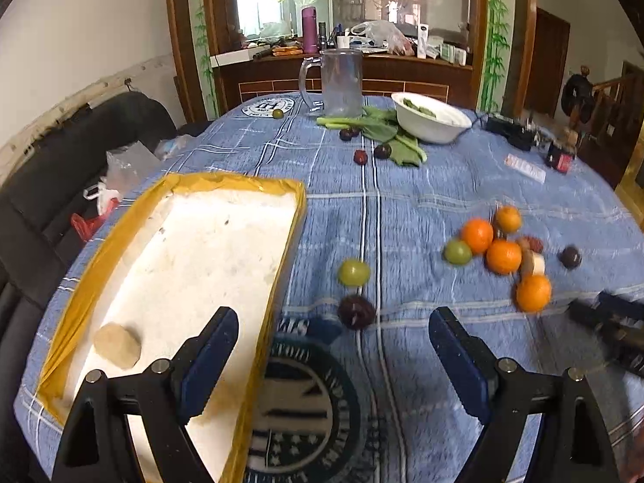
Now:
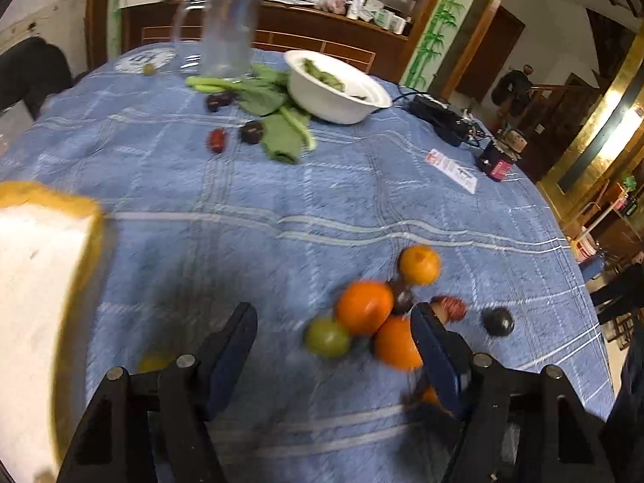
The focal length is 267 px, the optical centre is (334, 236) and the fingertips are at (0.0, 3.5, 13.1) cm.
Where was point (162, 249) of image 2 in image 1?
[343, 213]
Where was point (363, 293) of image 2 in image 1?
[475, 223]
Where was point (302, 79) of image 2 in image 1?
[407, 112]
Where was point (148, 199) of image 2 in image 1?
[324, 188]
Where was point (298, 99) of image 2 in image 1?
[407, 127]
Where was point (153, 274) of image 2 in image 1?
[339, 226]
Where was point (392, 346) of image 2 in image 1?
[498, 256]
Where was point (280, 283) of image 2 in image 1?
[425, 228]
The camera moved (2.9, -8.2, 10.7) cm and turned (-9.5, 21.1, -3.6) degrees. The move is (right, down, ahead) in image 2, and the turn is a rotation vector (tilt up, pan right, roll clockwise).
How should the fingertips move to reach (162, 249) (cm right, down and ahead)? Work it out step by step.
In image 1: (343, 213)
Lens distortion: large, but it has little effect on this depth
Corrected for the turn = (343, 213) rotated by (9.5, -21.1, 3.6) degrees = (243, 162)
Disparity in y = 162 - 249 = -87 px
Pixels from centre = 162 - 236 = -74 px
Depth = (focal length * move down - pixels from centre * move ahead) / disparity = (267 * (-8.2) - (-74) * 10.7) / (-87) = (-2189.4 - (-791.8)) / (-87) = -1397.6 / (-87) = 16.1 cm
Right of the camera ≈ -12.2 cm
Down from the camera ≈ 1.0 cm
From the fingertips = (right, down, depth) - fingertips = (-12.2, 1.0, 16.1) - (0.0, 3.5, 13.1) = (-12.2, -2.5, 3.0) cm
Would closing now pinch that exact spot? no
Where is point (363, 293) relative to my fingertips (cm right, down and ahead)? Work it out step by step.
In image 1: (475, 223)
Lens distortion: large, but it has little effect on this depth
Corrected for the turn = (475, 223) rotated by (9.5, -21.1, 3.6) degrees = (369, 187)
Disparity in y = 187 - 293 = -106 px
Pixels from centre = 187 - 236 = -49 px
Depth = (focal length * move down - pixels from centre * move ahead) / disparity = (267 * (-8.2) - (-49) * 10.7) / (-106) = (-2189.4 - (-524.3)) / (-106) = -1665.1 / (-106) = 15.7 cm
Right of the camera ≈ 1.8 cm
Down from the camera ≈ 3.5 cm
From the fingertips = (right, down, depth) - fingertips = (1.8, 3.5, 15.7) - (0.0, 3.5, 13.1) = (1.8, 0.0, 2.6) cm
Would closing now pinch that exact spot? no
